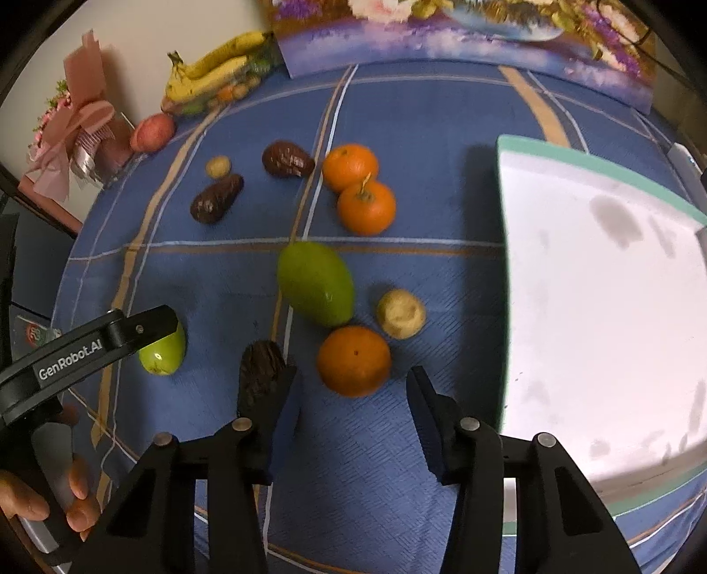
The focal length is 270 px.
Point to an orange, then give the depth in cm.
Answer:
[354, 360], 12.0 cm

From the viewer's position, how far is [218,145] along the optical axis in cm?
25.6

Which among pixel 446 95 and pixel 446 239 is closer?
pixel 446 239

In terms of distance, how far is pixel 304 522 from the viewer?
0.391 ft

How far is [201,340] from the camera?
174 millimetres

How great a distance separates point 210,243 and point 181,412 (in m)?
0.137

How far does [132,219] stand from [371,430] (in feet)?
1.268

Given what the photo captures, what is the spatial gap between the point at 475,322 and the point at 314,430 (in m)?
0.106

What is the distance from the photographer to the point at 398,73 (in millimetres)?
226

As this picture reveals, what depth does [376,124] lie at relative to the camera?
198 millimetres

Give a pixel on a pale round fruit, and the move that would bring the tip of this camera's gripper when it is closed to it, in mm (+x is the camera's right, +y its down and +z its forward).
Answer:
(401, 313), offset (22, -32, -3)

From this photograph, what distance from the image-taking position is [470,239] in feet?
0.492

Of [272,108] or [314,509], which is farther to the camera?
[272,108]

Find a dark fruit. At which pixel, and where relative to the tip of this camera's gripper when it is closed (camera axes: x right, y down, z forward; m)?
(259,361), offset (-0.051, -0.005, 0.008)

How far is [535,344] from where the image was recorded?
4.76 inches

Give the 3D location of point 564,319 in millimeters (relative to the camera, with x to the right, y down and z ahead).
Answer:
(120, 9, 119)

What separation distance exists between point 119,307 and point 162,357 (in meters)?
0.148

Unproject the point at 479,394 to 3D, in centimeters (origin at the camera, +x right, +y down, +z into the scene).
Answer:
(6.6, 4.7, 12.4)

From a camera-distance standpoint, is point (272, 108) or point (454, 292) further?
point (272, 108)

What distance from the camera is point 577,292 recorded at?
121 millimetres
